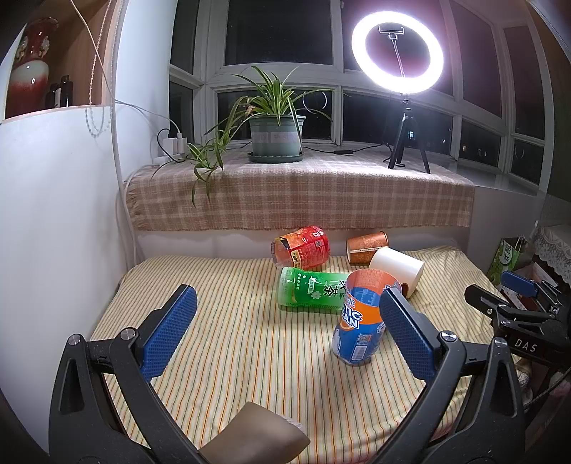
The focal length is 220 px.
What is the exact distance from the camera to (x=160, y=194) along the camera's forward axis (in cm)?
42.8

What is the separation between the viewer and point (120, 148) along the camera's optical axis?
391mm

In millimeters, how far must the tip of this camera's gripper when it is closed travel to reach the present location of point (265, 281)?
292

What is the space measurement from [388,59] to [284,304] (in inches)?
24.53

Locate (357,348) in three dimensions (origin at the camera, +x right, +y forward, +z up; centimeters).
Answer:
(8.4, 22.3, -14.4)

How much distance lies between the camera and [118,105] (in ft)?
1.135

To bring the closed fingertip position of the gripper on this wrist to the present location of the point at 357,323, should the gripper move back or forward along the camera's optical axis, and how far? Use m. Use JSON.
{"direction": "forward", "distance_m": 0.083}

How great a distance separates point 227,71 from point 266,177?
87.2 centimetres

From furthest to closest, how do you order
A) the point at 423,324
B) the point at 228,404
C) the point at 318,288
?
the point at 318,288 > the point at 228,404 > the point at 423,324

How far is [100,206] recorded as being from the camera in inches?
13.67

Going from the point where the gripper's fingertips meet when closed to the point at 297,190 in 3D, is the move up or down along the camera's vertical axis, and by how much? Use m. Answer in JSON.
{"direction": "up", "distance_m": 0.109}

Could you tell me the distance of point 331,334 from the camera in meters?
0.297

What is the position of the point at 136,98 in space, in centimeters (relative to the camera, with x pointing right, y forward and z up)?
(-39.7, 40.8, 34.2)

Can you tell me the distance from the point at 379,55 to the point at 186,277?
27.81 inches

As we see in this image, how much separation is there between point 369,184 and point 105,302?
63.8 centimetres

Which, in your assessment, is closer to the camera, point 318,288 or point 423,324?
point 423,324

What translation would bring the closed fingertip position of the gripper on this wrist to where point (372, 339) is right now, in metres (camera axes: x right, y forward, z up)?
(0.099, 0.086, -0.096)

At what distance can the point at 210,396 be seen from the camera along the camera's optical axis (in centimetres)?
19.8

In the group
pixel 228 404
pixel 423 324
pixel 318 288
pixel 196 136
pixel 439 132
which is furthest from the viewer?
pixel 439 132

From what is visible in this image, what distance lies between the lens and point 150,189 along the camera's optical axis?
42.2cm

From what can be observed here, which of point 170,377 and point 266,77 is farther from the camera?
point 266,77

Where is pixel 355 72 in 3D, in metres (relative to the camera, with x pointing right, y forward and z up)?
(0.363, 0.909, 0.814)

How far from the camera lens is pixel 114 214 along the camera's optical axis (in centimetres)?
39.8

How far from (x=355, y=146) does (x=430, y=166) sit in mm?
595

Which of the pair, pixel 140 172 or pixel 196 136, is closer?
pixel 140 172

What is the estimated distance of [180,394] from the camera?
192 millimetres

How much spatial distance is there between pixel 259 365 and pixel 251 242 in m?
0.288
